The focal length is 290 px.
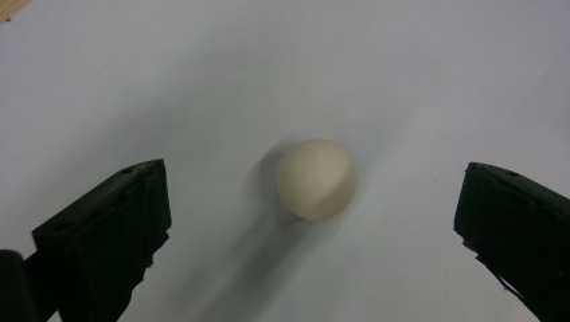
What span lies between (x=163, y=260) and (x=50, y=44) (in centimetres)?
14.1

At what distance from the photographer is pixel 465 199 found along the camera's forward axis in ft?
0.266

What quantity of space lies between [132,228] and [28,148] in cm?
13.7

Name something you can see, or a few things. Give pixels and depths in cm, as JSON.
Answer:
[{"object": "smooth cream ball", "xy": [316, 179], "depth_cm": 12.8}]

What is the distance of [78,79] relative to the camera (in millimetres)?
165

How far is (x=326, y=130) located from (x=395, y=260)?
3.27 inches

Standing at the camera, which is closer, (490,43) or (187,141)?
(187,141)

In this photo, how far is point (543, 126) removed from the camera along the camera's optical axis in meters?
0.182

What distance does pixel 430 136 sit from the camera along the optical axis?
0.175 meters

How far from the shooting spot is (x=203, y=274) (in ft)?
0.503

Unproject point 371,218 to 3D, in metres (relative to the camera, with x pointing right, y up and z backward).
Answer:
(0.049, -0.032, -0.165)

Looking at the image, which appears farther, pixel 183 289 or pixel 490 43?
pixel 490 43

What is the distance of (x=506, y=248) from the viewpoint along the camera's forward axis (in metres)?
0.070

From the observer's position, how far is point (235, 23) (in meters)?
0.178

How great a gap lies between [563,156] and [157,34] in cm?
25.9

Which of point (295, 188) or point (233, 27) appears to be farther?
point (233, 27)

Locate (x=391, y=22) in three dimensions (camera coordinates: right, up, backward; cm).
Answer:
(6.8, 8.9, -18.6)

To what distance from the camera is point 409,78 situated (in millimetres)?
180
